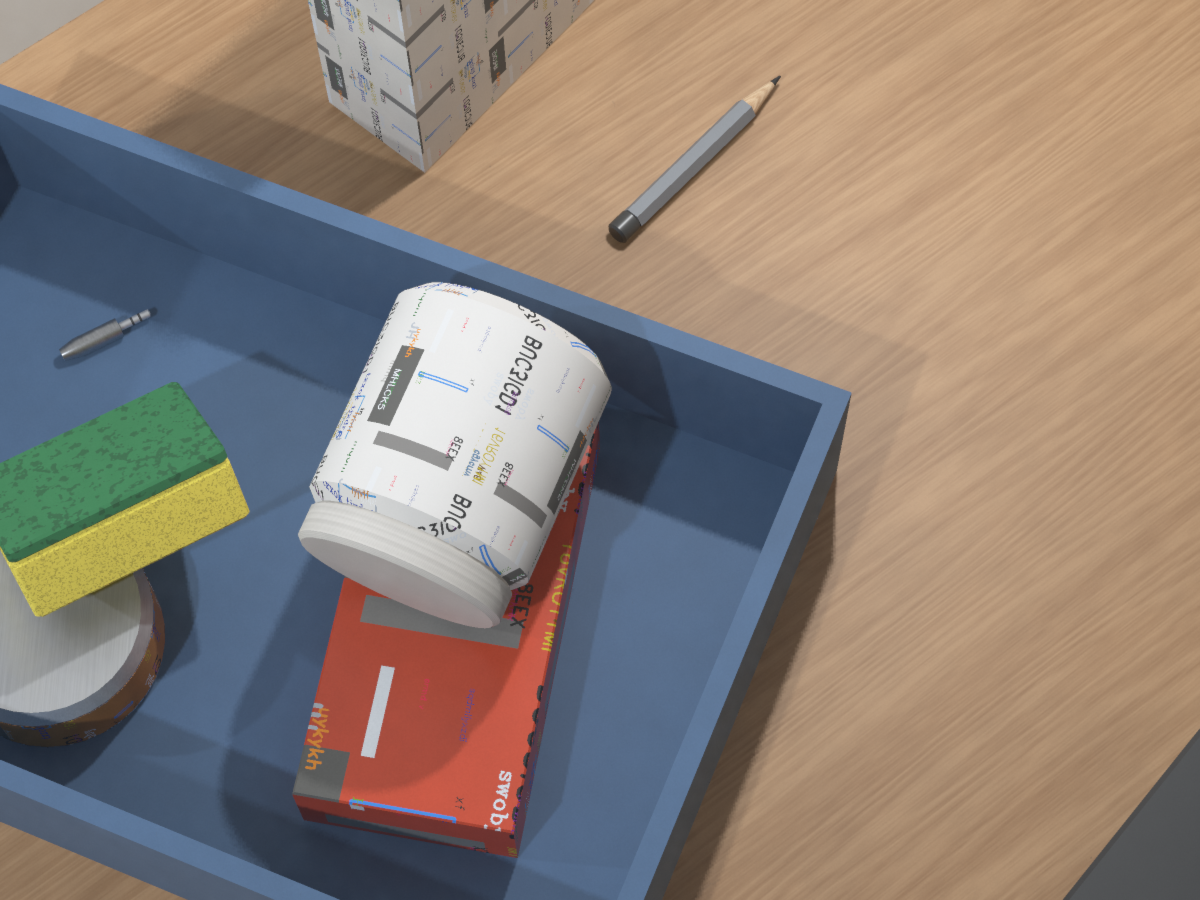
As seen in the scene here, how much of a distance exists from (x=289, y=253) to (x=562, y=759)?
0.236 meters

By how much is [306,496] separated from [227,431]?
45 millimetres

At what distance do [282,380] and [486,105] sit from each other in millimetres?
155

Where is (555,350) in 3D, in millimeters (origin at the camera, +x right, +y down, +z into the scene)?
(-16, -36, 900)

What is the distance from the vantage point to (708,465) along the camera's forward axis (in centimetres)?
101.9

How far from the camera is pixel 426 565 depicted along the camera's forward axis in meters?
0.879

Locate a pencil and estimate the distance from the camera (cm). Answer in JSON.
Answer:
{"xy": [688, 164], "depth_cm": 106.7}

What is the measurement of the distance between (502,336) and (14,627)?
0.743 feet

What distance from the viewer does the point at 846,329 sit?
41.18 inches

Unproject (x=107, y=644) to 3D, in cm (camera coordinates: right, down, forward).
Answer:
(-18.8, 7.4, 95.3)

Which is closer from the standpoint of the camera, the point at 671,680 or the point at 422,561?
the point at 422,561

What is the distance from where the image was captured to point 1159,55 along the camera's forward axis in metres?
1.098

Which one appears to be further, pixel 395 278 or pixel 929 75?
pixel 929 75

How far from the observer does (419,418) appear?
888 millimetres

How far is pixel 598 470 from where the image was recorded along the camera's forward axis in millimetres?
1018

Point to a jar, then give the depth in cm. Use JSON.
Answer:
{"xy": [455, 453], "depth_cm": 88.4}

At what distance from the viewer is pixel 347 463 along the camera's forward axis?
894mm

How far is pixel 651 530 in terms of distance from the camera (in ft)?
3.305

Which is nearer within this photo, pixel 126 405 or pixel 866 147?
pixel 126 405
